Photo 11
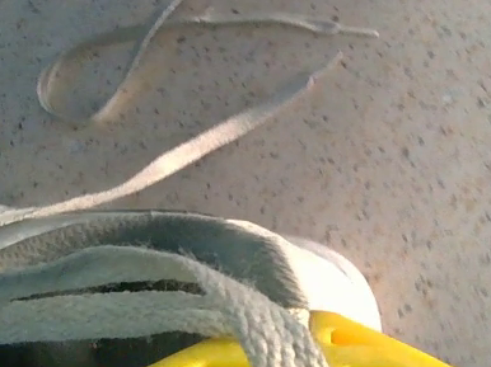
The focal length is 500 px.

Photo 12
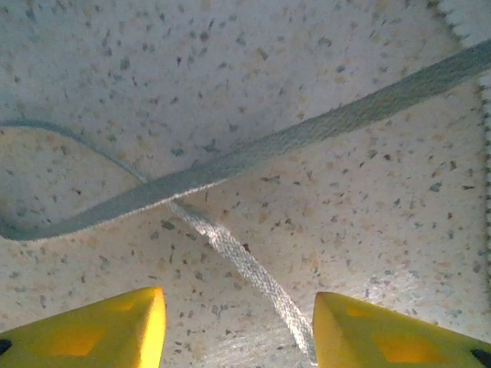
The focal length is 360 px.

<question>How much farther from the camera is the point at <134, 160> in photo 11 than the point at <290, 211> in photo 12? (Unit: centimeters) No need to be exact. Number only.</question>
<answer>11</answer>
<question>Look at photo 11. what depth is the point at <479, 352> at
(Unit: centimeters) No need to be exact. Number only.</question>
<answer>18</answer>
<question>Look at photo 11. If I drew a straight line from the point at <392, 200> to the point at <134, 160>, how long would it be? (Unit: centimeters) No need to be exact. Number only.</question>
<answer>12</answer>
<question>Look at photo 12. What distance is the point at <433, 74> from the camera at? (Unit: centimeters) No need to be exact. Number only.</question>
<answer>13</answer>
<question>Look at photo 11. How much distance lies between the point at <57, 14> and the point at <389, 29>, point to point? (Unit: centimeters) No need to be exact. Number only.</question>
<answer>17</answer>
